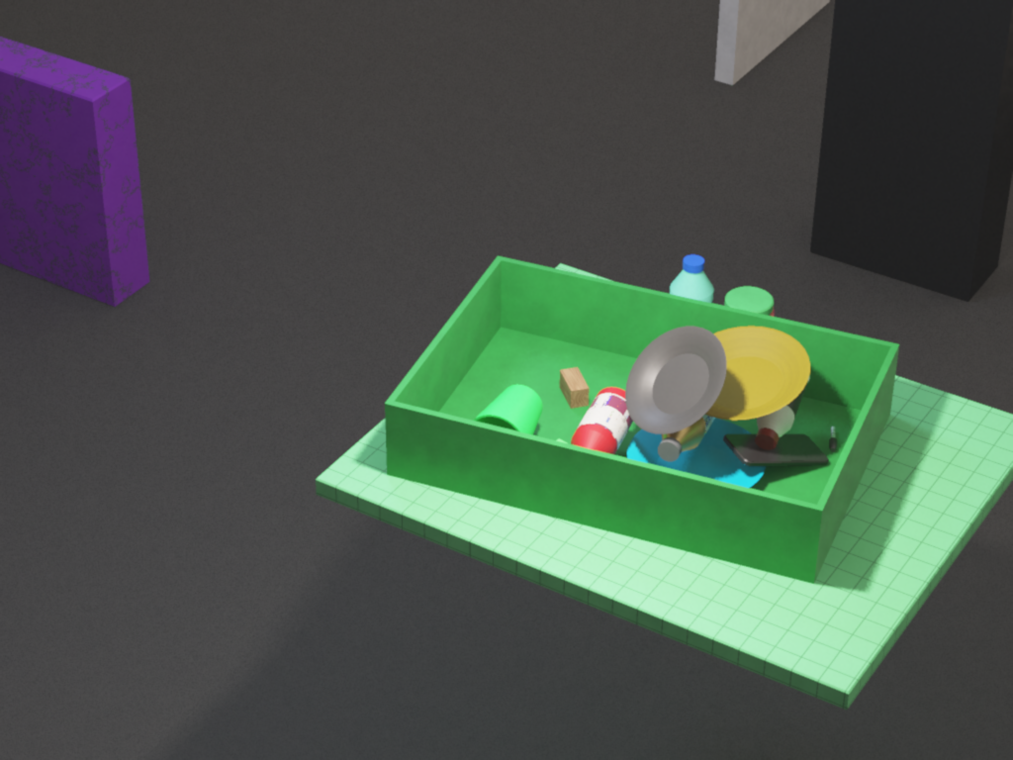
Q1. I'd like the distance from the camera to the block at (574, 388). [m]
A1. 3.21

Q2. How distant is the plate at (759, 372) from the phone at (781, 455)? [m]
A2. 0.12

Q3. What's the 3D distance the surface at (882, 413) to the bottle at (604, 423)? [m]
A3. 0.40

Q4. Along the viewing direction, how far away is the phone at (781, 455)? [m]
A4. 3.09

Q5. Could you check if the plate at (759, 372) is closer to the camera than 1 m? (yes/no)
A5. no

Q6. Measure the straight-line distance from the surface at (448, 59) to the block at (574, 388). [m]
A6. 2.63

